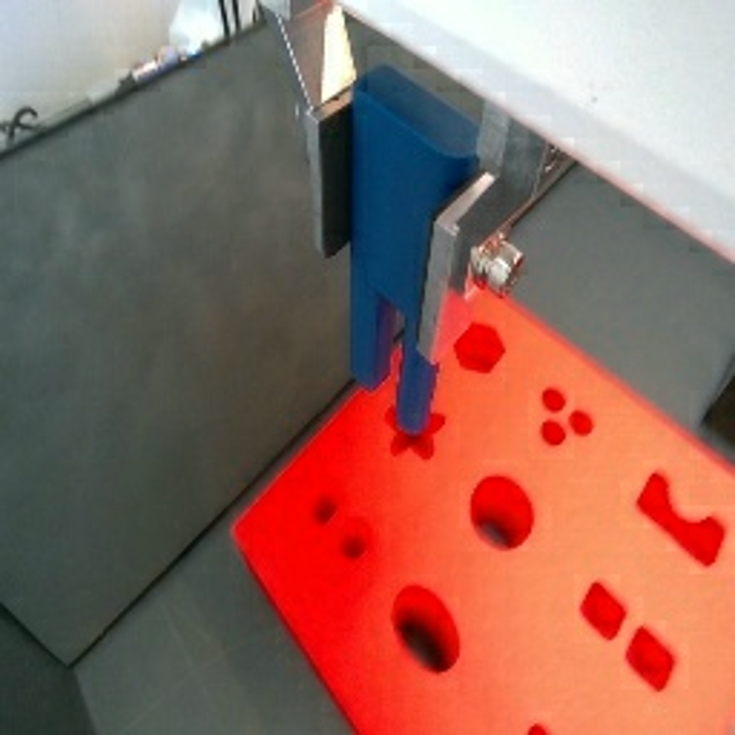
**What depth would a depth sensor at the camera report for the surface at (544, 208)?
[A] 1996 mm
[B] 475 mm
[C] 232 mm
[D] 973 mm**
B

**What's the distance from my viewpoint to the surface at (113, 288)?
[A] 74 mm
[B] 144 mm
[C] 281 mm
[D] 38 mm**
C

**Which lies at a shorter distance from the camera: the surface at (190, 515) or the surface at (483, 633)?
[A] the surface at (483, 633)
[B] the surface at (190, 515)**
A

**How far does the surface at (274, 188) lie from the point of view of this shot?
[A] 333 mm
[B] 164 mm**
A

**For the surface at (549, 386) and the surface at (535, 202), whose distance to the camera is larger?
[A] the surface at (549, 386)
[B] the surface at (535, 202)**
B

